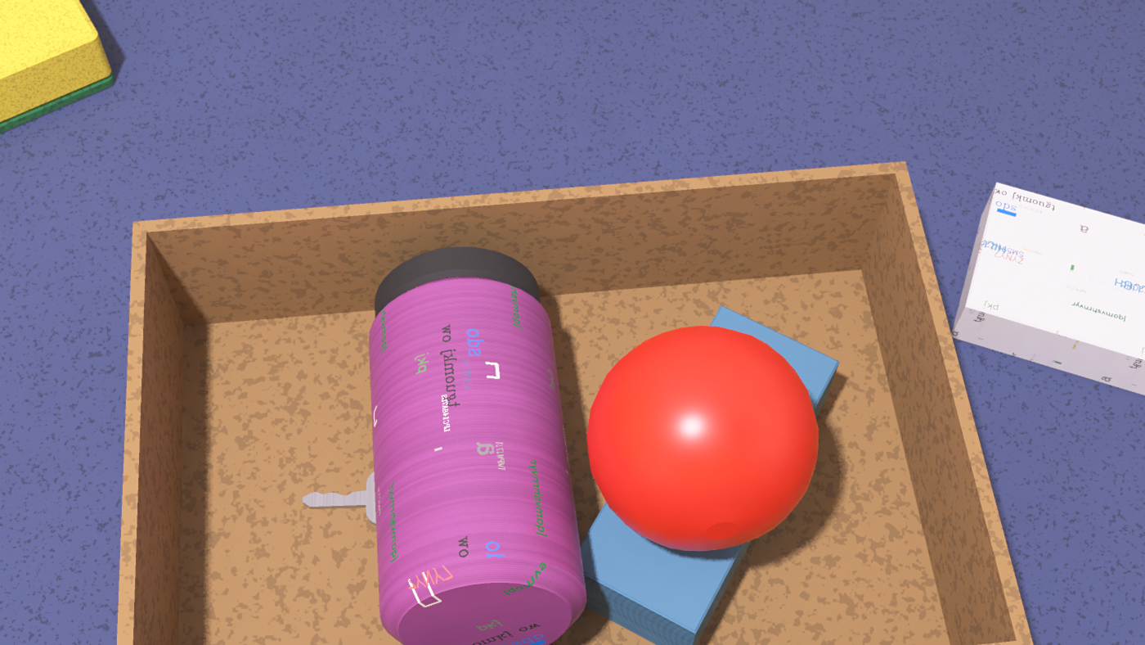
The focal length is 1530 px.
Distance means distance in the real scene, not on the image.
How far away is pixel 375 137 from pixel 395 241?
0.355 feet

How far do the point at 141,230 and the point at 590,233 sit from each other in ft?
0.571

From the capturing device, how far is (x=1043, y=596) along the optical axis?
59.5 cm

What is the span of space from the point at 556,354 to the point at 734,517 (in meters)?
0.151

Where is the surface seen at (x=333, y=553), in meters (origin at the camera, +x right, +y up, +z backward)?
(-0.093, -0.090, -0.594)

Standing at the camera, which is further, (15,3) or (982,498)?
(15,3)

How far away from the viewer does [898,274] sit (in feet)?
1.996

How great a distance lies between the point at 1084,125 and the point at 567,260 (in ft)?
0.851

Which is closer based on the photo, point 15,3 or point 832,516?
point 832,516

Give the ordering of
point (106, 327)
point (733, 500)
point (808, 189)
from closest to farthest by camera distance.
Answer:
point (733, 500) < point (808, 189) < point (106, 327)

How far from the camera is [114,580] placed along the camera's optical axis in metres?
0.590

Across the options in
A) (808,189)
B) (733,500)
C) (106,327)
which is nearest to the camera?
(733,500)

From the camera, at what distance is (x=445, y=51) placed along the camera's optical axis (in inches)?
28.42

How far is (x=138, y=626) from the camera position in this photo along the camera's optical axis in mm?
511

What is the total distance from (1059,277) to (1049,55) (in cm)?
14.5

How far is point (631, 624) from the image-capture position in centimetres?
57.3

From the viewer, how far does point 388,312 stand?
578 mm

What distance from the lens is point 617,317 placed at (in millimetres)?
649

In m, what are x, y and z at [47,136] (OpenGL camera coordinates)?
(-0.237, 0.084, -0.693)

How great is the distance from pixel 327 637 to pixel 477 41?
0.296m

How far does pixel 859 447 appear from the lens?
0.621 m

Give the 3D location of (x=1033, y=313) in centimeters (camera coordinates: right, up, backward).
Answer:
(18.8, 0.4, -62.7)

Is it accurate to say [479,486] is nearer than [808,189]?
Yes
